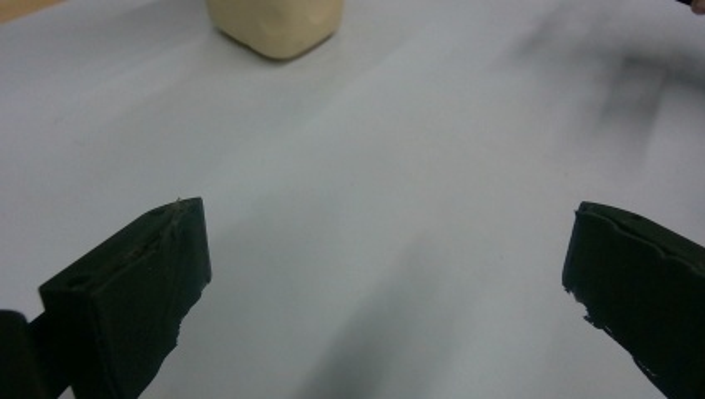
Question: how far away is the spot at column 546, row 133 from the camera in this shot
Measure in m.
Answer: ~0.257 m

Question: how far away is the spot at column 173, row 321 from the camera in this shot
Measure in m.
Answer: ~0.071 m

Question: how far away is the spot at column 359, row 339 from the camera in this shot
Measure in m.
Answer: ~0.162 m

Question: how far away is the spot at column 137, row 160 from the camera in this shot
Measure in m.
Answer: ~0.200 m

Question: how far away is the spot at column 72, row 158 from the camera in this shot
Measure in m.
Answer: ~0.195 m

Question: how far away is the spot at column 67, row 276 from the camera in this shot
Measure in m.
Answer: ~0.056 m

